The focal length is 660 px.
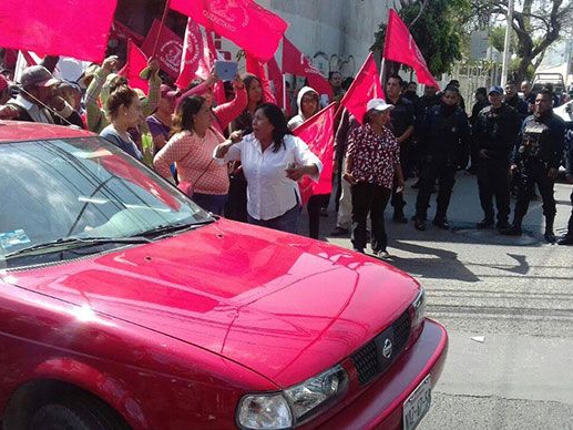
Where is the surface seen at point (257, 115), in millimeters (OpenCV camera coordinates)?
(-219, -751, 4996)

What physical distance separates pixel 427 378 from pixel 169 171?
10.1 ft

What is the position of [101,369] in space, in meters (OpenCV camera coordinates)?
(-0.67, 0.56, 2.36)

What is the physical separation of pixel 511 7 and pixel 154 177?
23.0 metres

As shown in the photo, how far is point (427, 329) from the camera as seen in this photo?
3.43 m

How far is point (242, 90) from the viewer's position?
660 cm

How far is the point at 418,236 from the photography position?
8423 mm

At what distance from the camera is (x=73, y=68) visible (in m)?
9.15

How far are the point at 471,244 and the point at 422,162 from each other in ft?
5.07

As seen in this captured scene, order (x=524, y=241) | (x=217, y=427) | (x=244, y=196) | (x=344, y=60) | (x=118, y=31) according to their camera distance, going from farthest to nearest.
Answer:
(x=344, y=60) → (x=118, y=31) → (x=524, y=241) → (x=244, y=196) → (x=217, y=427)

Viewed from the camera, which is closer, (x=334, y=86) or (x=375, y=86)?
(x=375, y=86)

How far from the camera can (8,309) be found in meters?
2.57

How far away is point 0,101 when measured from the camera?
5.86 meters

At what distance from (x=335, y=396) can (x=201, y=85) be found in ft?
15.2

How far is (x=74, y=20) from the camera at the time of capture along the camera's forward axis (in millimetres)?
4534

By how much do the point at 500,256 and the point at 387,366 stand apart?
16.5 feet

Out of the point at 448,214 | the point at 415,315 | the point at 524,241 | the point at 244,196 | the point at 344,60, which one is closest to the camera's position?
the point at 415,315

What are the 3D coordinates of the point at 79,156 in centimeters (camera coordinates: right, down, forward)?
(-114, -32, 362)

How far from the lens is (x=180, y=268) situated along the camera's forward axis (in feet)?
9.56

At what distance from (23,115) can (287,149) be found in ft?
7.28

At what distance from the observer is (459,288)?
6.26 meters

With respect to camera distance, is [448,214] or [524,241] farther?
[448,214]

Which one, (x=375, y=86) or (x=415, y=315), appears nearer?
(x=415, y=315)
